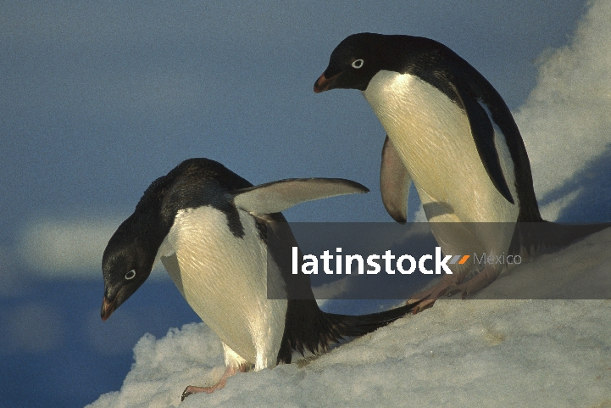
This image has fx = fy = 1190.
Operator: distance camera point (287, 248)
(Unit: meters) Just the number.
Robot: 2.11
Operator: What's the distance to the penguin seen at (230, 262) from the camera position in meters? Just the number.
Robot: 2.02
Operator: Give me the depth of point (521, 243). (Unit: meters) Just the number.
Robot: 2.17
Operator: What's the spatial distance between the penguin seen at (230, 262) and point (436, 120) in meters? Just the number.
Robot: 0.44
